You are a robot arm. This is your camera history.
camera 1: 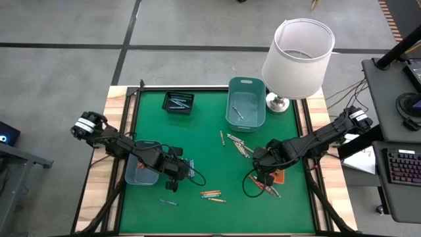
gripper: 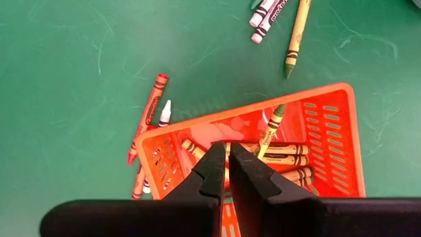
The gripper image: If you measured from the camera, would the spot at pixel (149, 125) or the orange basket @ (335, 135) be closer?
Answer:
The orange basket @ (335, 135).
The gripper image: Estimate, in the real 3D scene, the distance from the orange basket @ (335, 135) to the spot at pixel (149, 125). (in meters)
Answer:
0.156 m.
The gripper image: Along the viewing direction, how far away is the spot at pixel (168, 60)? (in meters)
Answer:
0.194 m.
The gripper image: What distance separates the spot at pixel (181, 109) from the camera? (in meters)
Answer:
0.203 m.
